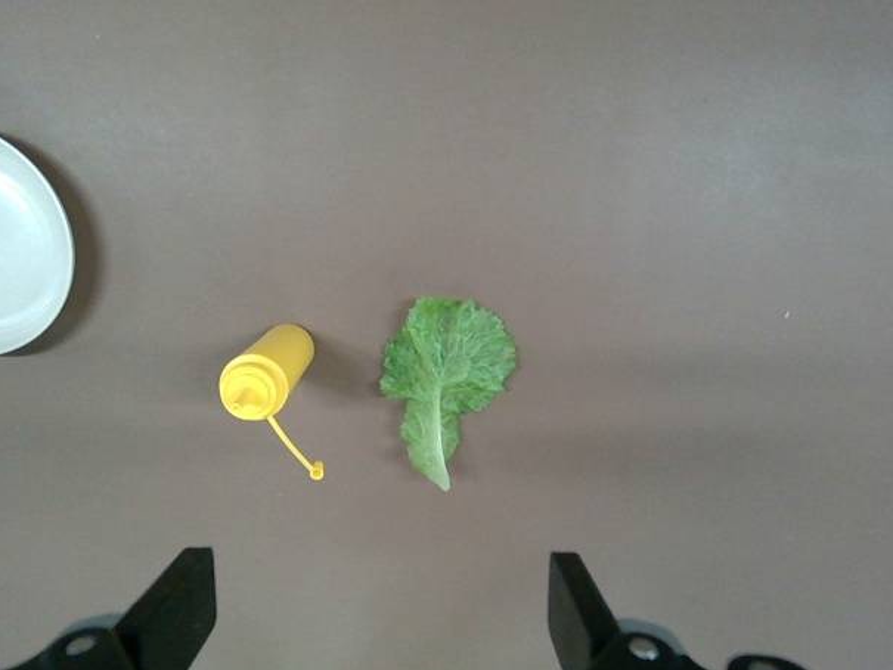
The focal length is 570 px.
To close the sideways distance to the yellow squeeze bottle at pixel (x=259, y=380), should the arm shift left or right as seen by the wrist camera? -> Left.
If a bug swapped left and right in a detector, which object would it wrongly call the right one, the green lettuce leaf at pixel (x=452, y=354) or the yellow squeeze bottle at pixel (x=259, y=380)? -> The yellow squeeze bottle.
